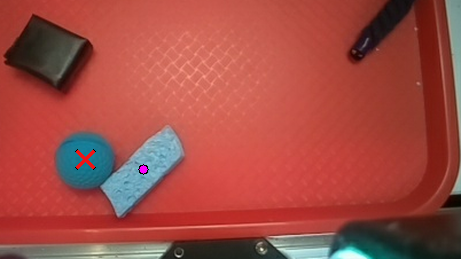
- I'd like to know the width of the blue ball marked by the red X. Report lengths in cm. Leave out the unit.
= 4.1
